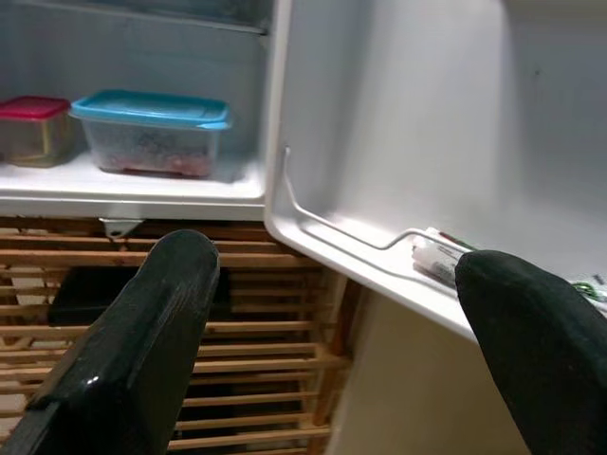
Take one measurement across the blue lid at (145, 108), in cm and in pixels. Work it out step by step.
Physical size ≈ 17.9 cm
Edges: (76, 102), (229, 116)
Apparent size = √((229 - 76)² + (116 - 102)²) = 154 px
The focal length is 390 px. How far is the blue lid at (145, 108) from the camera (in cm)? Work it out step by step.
Distance from the camera = focal length × physical size / apparent size = 390 × 17.9 / 154 = 45.3 cm
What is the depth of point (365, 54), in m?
0.308
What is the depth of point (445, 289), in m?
0.292
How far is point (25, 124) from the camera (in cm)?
44.5
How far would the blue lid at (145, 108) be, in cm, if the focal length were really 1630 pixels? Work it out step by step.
Distance from the camera = focal length × physical size / apparent size = 1630 × 17.9 / 154 = 189.5 cm
